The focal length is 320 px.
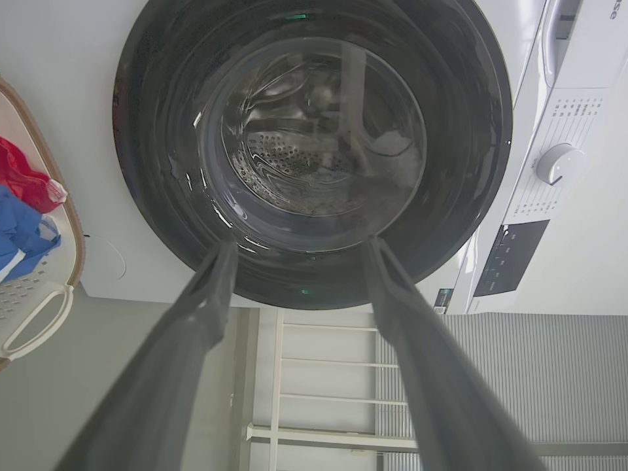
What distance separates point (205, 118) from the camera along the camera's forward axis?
0.430 m

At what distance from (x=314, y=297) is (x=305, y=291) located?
1.9 centimetres

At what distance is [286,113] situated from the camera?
452 mm

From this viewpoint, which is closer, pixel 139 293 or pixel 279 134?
pixel 279 134

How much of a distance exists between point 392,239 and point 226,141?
11.32 inches

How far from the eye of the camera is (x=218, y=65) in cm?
37.8

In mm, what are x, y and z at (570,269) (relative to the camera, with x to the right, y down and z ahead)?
(477, 64, 587)

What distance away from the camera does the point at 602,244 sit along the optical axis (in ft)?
1.822

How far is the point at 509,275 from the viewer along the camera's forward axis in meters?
0.562

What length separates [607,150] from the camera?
1.466 ft

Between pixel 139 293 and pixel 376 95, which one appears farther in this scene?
pixel 139 293

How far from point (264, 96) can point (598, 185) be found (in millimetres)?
524

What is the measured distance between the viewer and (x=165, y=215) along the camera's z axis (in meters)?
0.460

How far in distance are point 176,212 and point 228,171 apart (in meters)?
0.100

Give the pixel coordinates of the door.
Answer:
(159, 163)

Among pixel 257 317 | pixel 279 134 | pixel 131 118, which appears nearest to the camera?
pixel 131 118

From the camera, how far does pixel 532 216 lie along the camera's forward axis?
0.490 metres

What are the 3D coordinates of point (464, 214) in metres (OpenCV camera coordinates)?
(0.203, -0.028, 0.434)
